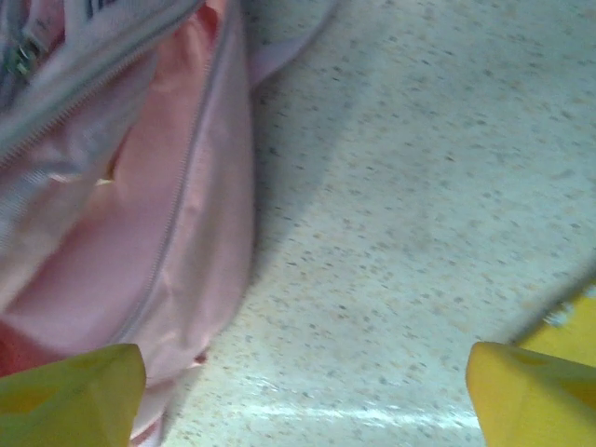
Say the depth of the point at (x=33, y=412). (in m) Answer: 0.062 m
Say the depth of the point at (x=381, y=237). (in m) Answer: 0.196 m
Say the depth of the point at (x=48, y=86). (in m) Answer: 0.129 m
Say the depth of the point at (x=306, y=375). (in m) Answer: 0.211 m
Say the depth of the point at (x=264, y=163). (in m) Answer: 0.221 m
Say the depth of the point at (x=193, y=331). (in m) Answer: 0.193 m
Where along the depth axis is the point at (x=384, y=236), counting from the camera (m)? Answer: 0.195 m
